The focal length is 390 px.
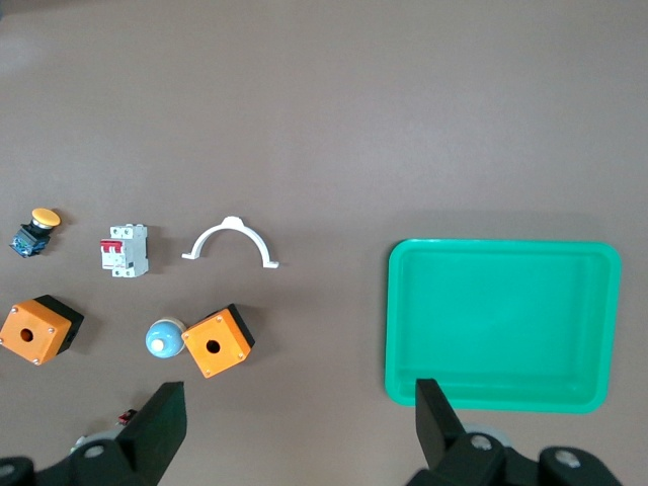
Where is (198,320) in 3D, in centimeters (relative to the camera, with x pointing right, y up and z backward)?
(-21.1, -12.6, -64.9)

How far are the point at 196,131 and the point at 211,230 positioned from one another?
15.5cm

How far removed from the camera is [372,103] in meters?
0.578

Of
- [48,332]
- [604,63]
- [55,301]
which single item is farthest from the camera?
[55,301]

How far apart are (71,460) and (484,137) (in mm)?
598

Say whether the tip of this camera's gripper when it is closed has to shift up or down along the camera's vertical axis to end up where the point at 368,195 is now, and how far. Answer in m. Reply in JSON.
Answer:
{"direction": "up", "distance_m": 0.134}

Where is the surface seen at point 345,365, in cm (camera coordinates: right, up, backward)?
(3.2, -19.7, -64.0)

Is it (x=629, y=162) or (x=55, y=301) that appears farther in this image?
(x=55, y=301)

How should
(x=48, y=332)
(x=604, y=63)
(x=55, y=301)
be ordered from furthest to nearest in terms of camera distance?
(x=55, y=301)
(x=48, y=332)
(x=604, y=63)

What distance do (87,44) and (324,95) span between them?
375 mm

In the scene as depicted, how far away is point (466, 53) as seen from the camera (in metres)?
0.558

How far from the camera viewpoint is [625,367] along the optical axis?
605 mm

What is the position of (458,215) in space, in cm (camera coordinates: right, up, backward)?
(19.9, 4.5, -59.1)

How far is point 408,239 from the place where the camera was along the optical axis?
0.602 metres

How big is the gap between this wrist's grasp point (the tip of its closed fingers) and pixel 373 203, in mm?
460

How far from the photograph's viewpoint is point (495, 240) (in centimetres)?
57.1

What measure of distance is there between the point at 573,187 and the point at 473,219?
151 millimetres

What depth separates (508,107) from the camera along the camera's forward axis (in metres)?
0.564

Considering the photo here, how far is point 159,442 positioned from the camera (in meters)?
0.126

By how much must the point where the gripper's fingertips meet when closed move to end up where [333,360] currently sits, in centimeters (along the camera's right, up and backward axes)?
(2.3, -13.1, -47.7)

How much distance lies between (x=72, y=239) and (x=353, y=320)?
1.588 ft

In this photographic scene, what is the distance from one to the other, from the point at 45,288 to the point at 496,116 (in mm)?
779

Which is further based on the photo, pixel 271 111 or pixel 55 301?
pixel 55 301

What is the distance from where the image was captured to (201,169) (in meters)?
0.612

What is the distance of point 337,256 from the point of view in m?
0.615

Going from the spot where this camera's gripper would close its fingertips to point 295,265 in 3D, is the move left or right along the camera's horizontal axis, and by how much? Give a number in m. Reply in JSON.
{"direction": "left", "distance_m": 0.039}

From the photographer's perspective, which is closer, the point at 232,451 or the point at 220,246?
the point at 220,246
